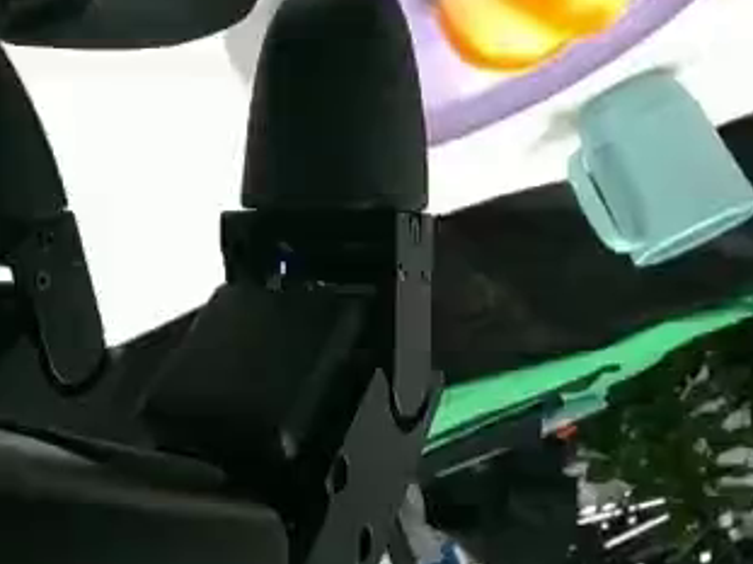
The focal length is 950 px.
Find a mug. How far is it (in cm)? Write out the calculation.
Pixel: (657, 180)
Edges: (584, 214), (714, 131)
Apparent size = sqrt((714 - 584)**2 + (214 - 131)**2) = 154 px
True size ~ 8.6 cm
Depth = focal length * true size / apparent size = 950 * 8.6 / 154 = 53.1 cm
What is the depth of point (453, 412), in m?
1.04
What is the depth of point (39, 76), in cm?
28.9
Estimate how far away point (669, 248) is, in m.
0.58
